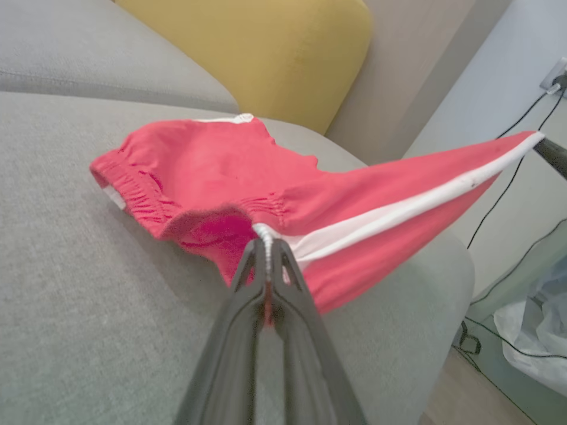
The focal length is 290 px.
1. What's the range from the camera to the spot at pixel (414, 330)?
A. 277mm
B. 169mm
A.
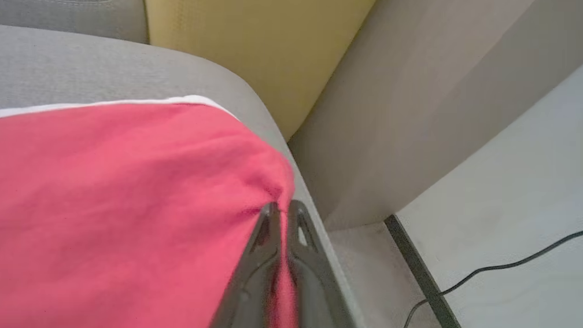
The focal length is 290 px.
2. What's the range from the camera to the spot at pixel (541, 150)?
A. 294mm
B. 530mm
B.
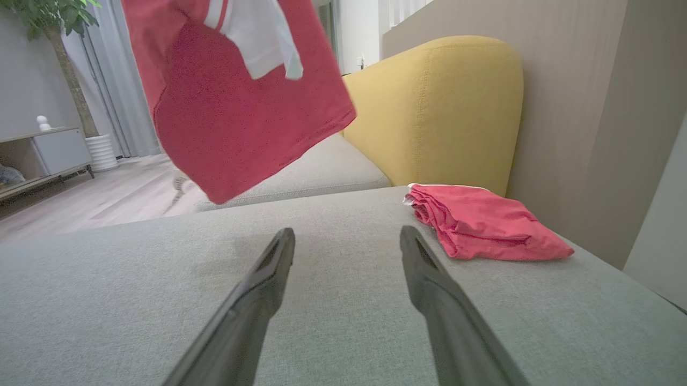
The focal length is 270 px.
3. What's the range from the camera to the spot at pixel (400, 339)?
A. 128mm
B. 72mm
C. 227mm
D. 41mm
C.
